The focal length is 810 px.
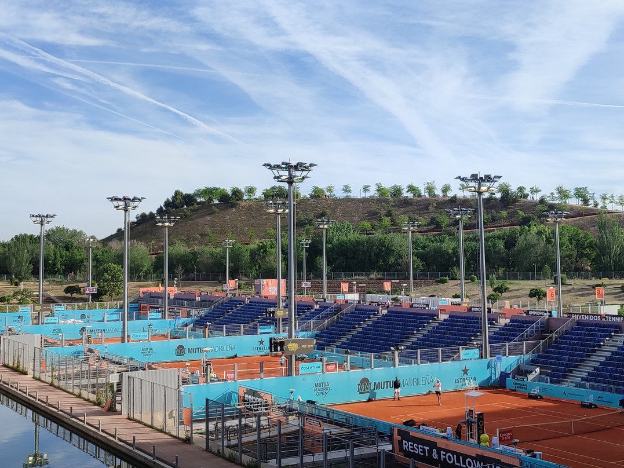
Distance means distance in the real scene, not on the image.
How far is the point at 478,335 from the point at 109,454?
30528 mm

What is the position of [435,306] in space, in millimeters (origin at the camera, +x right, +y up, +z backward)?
(10129, -5865, -66245)

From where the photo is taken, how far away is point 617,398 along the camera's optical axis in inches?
1660

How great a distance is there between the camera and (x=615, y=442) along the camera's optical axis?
34.3 meters

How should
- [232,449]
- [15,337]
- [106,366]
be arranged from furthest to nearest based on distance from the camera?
[15,337] > [106,366] > [232,449]

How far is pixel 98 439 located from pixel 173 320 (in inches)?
1660

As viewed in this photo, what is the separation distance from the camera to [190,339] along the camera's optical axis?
59382mm

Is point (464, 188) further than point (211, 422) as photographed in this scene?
Yes

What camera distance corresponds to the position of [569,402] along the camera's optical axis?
1751 inches

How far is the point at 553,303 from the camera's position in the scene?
79250mm

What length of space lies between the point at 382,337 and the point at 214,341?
42.0 ft

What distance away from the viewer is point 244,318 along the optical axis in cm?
7857

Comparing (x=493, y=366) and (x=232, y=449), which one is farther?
(x=493, y=366)

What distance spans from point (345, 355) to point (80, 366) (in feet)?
53.2

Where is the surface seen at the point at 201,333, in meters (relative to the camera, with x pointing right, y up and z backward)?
(-9.24, -8.32, -68.69)

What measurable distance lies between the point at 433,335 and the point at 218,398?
26121 millimetres

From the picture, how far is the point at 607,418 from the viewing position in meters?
39.4

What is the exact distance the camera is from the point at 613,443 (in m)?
33.9

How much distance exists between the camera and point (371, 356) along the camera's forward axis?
50363 mm

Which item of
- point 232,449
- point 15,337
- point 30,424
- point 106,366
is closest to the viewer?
point 232,449

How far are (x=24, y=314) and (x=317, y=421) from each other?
5842 cm

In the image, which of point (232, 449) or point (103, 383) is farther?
point (103, 383)

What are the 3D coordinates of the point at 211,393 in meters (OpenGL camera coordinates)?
(-4.42, -7.00, -36.31)
